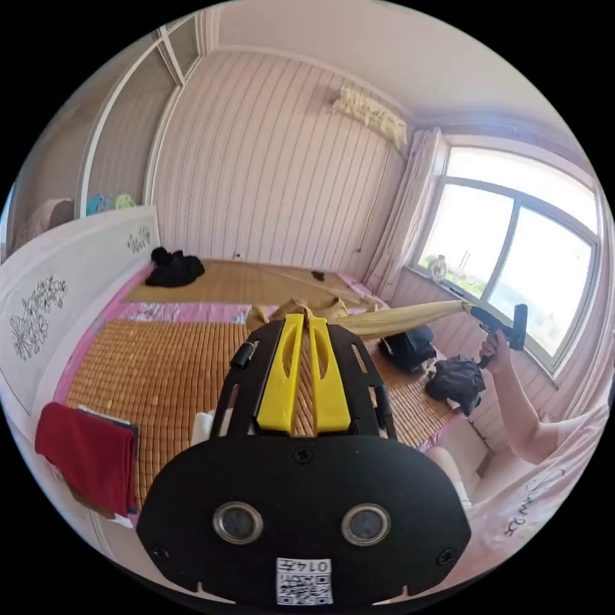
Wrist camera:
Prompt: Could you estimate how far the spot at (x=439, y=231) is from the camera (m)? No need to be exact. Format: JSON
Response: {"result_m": 1.93}

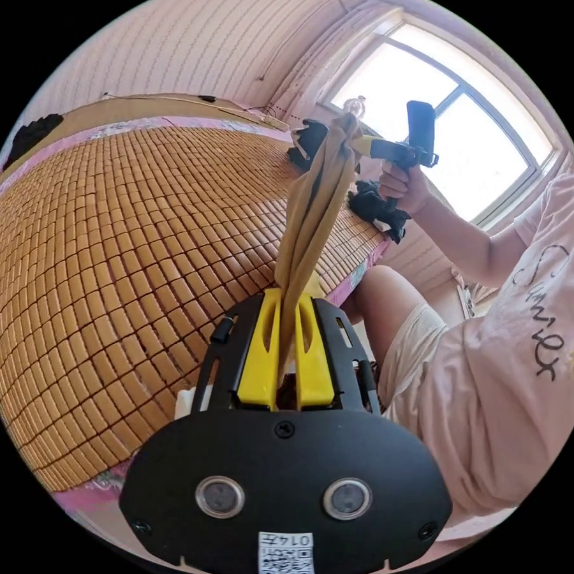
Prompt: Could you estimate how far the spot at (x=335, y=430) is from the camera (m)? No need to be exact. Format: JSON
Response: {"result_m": 0.04}

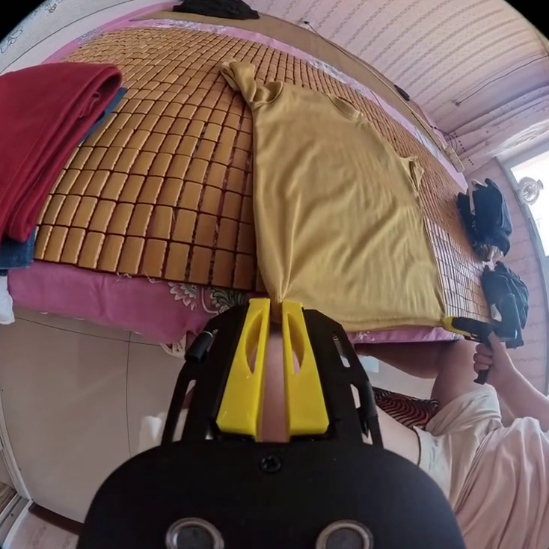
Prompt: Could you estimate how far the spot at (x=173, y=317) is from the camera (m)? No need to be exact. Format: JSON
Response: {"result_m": 0.21}

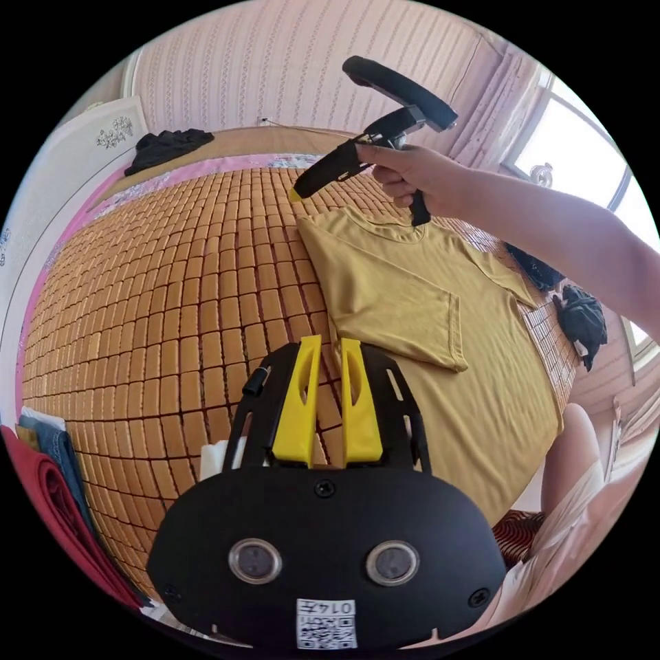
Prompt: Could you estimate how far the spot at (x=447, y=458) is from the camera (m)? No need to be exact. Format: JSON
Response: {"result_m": 0.17}

